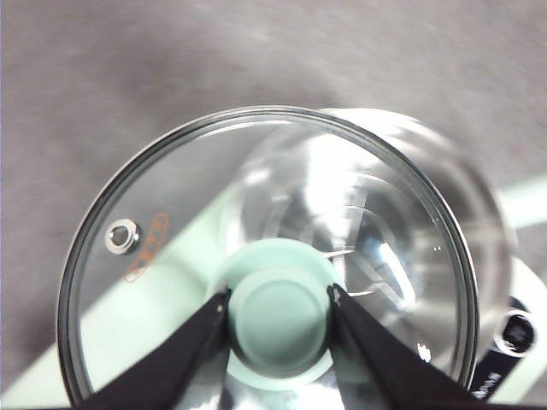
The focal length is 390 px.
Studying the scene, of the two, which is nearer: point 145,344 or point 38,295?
point 145,344

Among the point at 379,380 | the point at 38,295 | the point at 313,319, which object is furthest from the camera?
the point at 38,295

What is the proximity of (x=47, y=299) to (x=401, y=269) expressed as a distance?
12.08 inches

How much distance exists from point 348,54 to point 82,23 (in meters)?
0.256

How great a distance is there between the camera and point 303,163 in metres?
0.165

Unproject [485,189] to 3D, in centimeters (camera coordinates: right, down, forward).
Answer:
(11.6, -0.9, 22.0)

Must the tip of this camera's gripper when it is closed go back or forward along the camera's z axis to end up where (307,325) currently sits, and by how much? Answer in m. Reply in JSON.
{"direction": "back", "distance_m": 0.021}

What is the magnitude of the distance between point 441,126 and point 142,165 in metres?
0.307

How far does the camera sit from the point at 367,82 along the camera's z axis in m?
0.374

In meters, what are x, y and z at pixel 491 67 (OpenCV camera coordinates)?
(0.206, -0.134, 0.380)

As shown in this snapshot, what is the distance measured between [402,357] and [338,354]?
0.025 m

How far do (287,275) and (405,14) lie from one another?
0.370 meters

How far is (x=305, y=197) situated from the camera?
170 mm

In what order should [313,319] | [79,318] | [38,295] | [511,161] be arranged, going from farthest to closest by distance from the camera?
[511,161] → [38,295] → [79,318] → [313,319]

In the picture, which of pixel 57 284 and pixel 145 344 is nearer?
pixel 145 344

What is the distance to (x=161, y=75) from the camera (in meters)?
0.367

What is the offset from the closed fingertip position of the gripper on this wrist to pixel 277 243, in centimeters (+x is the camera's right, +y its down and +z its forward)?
(-0.2, -1.8, -0.8)

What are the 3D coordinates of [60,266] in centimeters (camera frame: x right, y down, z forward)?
(-19.0, 5.3, 33.8)

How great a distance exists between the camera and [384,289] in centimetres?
16.3

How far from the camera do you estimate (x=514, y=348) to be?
27.1 cm

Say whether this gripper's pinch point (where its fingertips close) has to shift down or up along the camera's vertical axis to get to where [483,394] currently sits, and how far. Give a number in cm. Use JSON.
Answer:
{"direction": "down", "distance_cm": 10.7}

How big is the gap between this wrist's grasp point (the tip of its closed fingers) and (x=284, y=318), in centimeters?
2.0

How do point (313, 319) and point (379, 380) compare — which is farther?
point (313, 319)

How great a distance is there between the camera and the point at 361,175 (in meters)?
0.164

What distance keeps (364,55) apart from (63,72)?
28.5 centimetres

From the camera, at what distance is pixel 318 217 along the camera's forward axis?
0.171 metres

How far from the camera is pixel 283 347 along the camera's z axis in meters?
0.102
